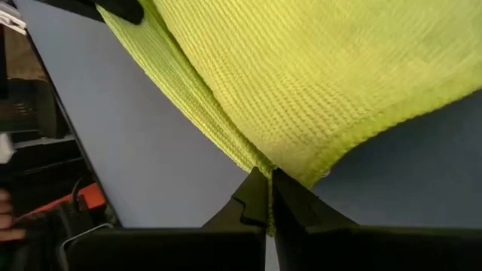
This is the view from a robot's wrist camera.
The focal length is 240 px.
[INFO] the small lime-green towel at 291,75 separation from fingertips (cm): 5
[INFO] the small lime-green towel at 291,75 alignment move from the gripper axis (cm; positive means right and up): 1, 4
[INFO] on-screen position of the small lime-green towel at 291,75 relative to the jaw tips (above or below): above
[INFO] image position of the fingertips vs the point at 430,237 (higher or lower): higher
